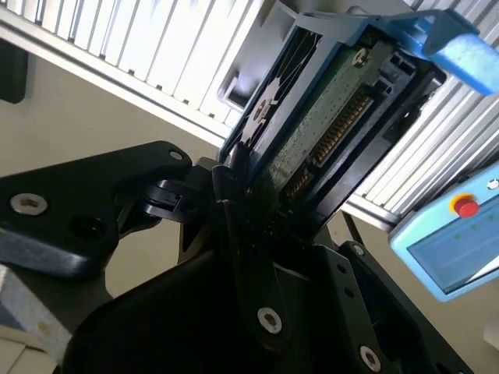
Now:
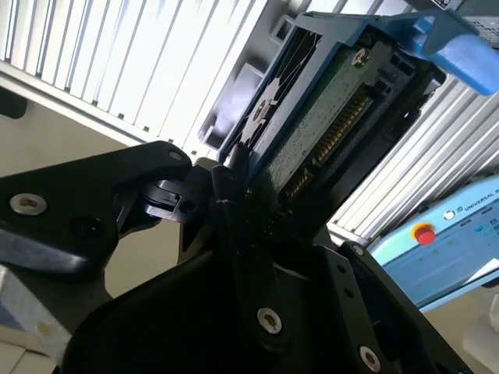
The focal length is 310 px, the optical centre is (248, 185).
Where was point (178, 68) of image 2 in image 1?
[196, 15]
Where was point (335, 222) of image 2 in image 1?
[364, 195]
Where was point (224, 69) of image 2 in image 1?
[249, 16]
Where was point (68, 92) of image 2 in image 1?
[72, 43]
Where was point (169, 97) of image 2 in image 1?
[186, 49]
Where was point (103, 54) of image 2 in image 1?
out of view
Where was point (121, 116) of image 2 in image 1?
[131, 72]
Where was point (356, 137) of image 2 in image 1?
moved
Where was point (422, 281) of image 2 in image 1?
[457, 261]
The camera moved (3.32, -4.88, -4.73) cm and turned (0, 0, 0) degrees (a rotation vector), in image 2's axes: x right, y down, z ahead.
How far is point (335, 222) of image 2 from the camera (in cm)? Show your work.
Same point in image 1: (364, 195)
Lens distortion: small
Corrected for the turn = (364, 195) rotated by (0, 0, 0) degrees = (364, 195)
Disparity in x = 364 - 335 = 29 px
Pixels from centre = 364 - 248 = 116 px
Depth = (focal length * move right - pixels from centre * move ahead) / disparity = (310 * 3.32 - 116 * (-4.73)) / 29 = (1029.2 - (-548.68)) / 29 = 1577.88 / 29 = 54.4 cm
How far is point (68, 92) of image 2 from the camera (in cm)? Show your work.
Same point in image 1: (72, 43)
Lens distortion: small
Corrected for the turn = (72, 43) rotated by (0, 0, 0) degrees = (72, 43)
Disparity in y = 43 - 92 = -49 px
Pixels from centre = 43 - 185 = -142 px
Depth = (focal length * move down - pixels from centre * move ahead) / disparity = (310 * (-4.88) - (-142) * (-4.73)) / (-49) = (-1512.8 - 671.66) / (-49) = -2184.46 / (-49) = 44.6 cm
